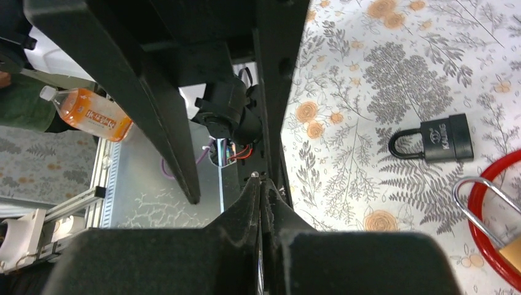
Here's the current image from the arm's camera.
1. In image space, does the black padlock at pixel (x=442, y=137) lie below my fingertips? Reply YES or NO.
NO.
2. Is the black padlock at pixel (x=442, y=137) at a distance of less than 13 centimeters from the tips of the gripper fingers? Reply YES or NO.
NO.
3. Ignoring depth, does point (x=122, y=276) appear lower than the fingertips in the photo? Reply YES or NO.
YES.
